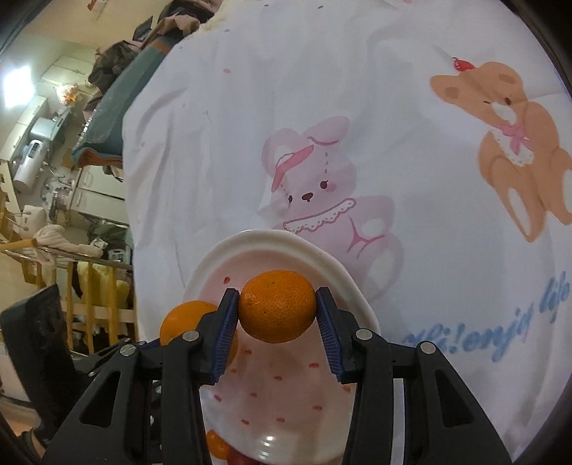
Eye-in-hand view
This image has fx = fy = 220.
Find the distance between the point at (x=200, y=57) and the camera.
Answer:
approximately 13.7 inches
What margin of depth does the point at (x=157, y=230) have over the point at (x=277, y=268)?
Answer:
approximately 4.9 inches
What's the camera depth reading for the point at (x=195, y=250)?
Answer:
approximately 9.1 inches
